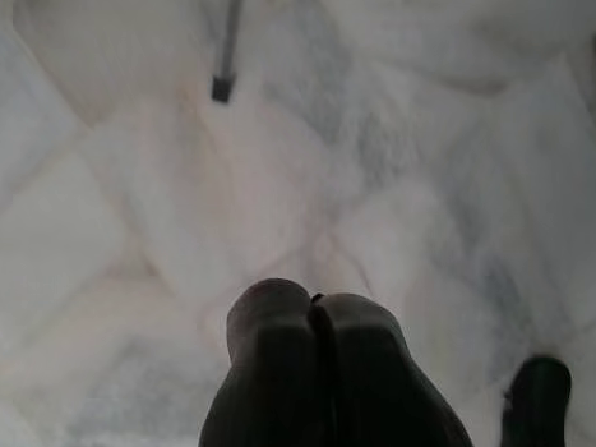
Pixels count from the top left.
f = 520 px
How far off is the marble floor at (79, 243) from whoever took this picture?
The depth is 65.0 centimeters.
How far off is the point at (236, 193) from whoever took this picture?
The depth is 66.6 centimeters.
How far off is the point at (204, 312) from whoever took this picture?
The depth is 65.7 centimeters.
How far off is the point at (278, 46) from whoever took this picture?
The depth is 67.7 centimeters.
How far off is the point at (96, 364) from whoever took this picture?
The depth is 64.5 centimeters.
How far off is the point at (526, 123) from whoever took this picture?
The depth is 69.4 centimeters.
